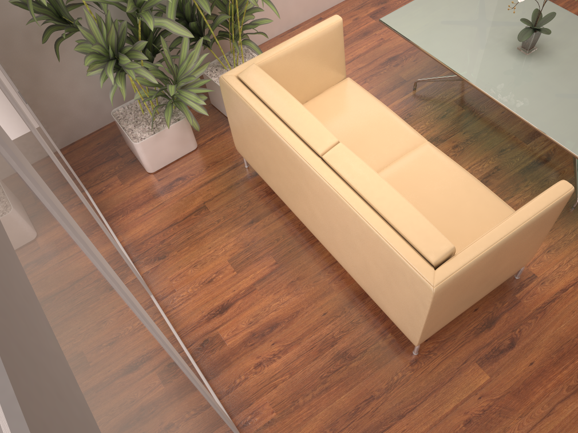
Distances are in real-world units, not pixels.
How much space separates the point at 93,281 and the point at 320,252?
7.99 feet

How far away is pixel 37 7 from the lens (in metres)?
2.74

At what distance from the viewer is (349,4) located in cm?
467

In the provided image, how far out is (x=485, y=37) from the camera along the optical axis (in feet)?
11.0

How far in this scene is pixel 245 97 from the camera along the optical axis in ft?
9.44

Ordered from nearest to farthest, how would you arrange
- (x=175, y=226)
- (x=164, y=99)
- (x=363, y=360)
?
(x=363, y=360) → (x=175, y=226) → (x=164, y=99)

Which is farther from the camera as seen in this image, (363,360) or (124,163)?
(124,163)

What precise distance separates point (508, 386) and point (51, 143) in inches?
111

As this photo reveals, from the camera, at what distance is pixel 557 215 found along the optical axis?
243 centimetres

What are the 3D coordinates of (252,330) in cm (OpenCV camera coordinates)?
(-22, 66, 290)

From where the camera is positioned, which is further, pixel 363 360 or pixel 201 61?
pixel 201 61

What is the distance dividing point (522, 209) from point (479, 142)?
1428 mm

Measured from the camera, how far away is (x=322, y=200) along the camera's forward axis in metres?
2.62

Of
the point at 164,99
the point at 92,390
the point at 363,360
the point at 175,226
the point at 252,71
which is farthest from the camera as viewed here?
the point at 164,99

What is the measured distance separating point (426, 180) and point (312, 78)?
1.02m

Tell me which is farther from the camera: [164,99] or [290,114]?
[164,99]

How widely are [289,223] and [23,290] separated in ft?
9.82

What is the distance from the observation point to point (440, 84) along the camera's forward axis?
3.96 m

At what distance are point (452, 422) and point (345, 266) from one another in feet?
3.23

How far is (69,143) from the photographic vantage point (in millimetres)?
3961

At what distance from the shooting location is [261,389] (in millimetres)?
2689

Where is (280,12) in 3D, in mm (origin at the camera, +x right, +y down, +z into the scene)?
(-73, -1682, 4371)

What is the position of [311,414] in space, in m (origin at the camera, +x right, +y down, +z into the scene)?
(0.12, 1.05, 2.58)
